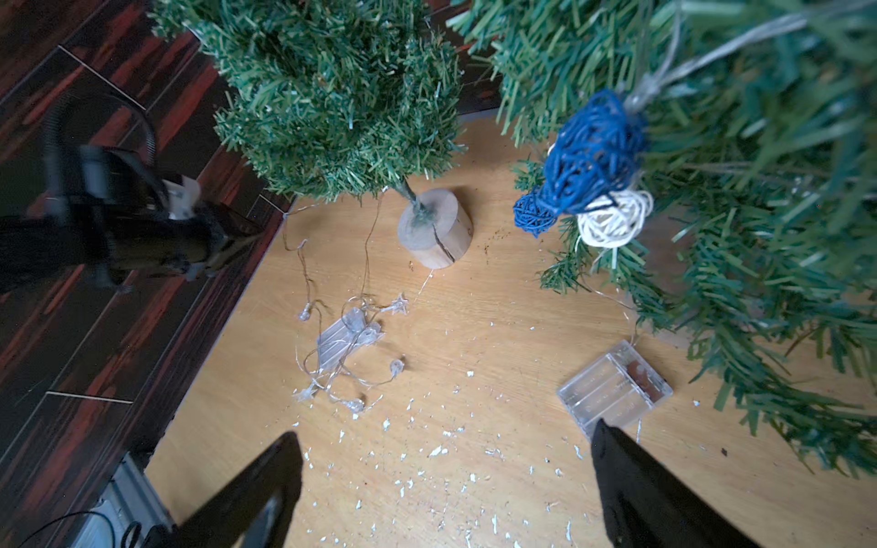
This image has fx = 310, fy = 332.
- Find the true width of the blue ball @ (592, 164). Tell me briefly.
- 2.2 cm wide.
